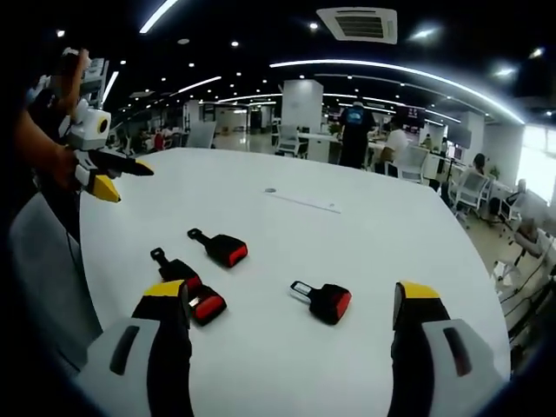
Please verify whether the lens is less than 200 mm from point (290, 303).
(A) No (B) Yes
A
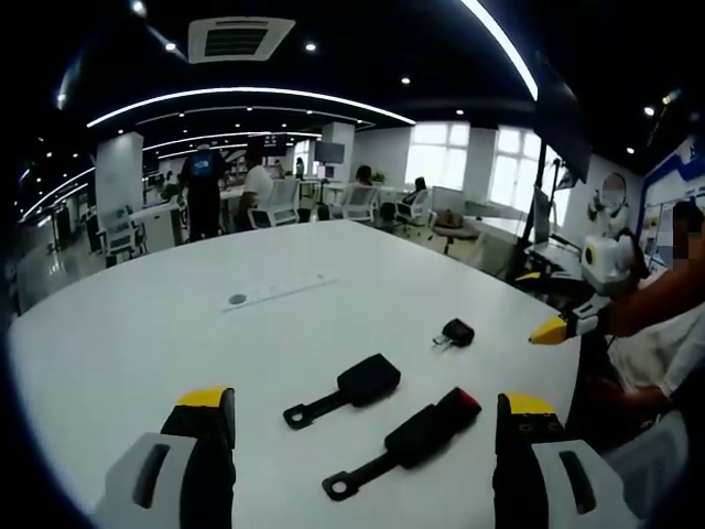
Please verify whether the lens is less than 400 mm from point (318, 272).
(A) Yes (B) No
B
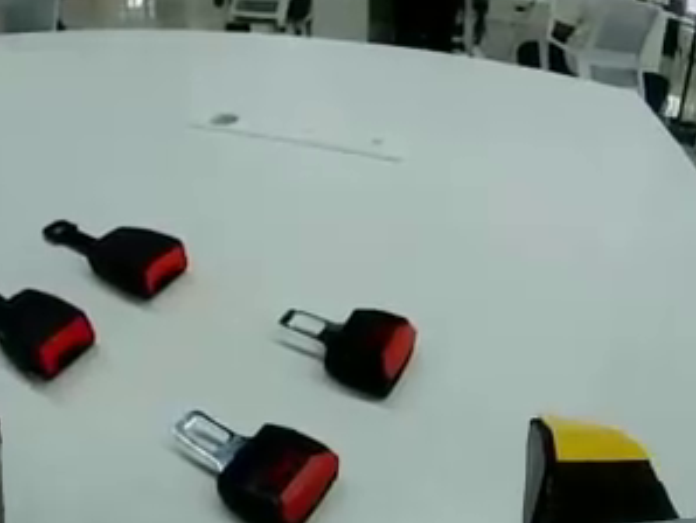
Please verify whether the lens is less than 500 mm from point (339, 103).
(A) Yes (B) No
B
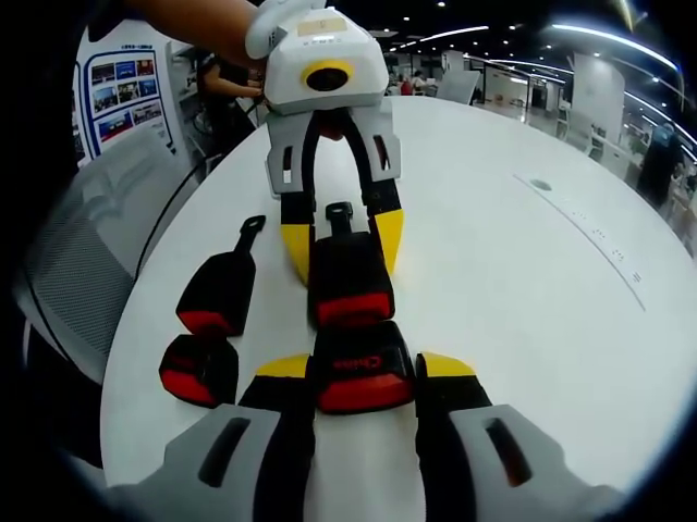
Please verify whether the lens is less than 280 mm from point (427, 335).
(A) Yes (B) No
A
